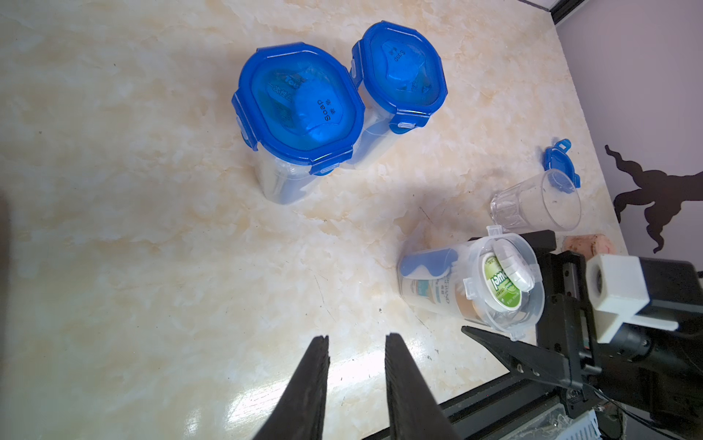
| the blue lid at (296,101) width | 8.4 cm. |
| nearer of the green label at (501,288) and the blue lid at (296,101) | The blue lid. |
